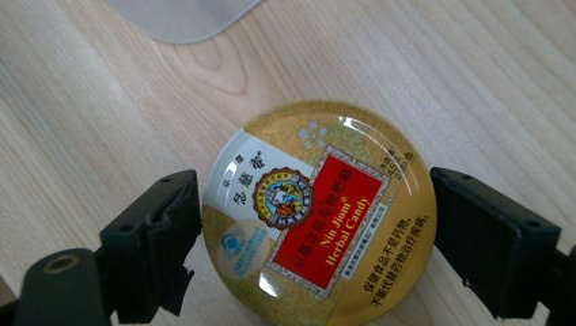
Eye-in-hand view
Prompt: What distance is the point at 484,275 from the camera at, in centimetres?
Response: 6.7

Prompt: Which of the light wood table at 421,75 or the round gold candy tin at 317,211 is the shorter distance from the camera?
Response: round gold candy tin

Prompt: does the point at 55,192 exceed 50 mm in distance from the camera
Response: Yes.

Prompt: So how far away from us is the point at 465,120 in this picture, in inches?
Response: 4.2

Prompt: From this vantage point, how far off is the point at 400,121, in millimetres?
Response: 108

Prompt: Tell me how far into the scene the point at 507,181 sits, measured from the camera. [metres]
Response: 0.107

